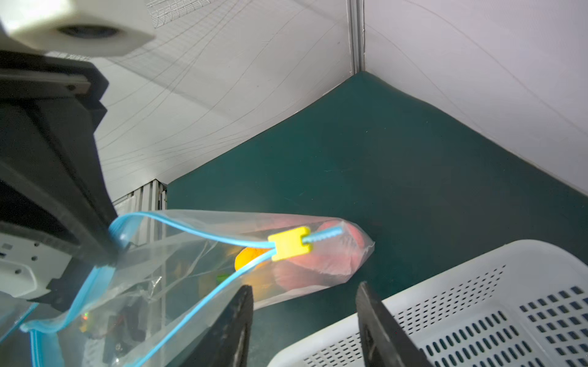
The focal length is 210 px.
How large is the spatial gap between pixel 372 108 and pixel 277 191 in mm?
354

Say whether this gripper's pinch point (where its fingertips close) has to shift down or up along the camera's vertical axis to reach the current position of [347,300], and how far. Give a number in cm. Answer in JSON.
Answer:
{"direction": "down", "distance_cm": 13.0}

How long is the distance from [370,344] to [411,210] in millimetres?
367

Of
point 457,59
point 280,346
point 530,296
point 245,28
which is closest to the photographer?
point 530,296

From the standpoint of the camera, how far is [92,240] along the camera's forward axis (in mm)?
105

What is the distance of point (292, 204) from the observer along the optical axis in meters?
0.468

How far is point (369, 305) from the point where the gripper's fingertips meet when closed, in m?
0.032

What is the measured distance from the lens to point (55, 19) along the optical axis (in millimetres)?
65

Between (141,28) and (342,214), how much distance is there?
1.292 ft

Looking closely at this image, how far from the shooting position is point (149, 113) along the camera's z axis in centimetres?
50.6

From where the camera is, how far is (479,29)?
1.222ft

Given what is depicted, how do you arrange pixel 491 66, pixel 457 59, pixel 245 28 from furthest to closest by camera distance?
pixel 245 28 → pixel 457 59 → pixel 491 66

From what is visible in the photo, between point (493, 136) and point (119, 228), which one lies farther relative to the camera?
point (493, 136)

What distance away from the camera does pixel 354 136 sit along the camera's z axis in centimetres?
54.4

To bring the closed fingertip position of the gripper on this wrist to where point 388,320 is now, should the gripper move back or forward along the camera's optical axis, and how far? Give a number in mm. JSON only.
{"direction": "back", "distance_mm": 24}

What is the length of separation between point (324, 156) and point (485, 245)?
0.344 meters

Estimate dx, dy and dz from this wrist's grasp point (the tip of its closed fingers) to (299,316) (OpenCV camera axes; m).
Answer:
(0.003, 0.155, 0.239)

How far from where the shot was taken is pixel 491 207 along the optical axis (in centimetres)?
36.2

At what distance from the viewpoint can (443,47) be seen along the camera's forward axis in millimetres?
447

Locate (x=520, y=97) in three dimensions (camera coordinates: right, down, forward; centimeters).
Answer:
(39.3, -13.8, 36.3)

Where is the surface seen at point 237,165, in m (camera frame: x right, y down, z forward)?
(-0.174, -0.041, 0.593)

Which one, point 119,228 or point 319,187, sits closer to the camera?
point 119,228

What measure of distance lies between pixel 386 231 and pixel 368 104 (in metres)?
0.376

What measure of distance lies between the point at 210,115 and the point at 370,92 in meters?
0.481

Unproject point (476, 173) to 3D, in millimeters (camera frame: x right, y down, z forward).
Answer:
(350, -12, 404)

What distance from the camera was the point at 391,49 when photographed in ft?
1.881
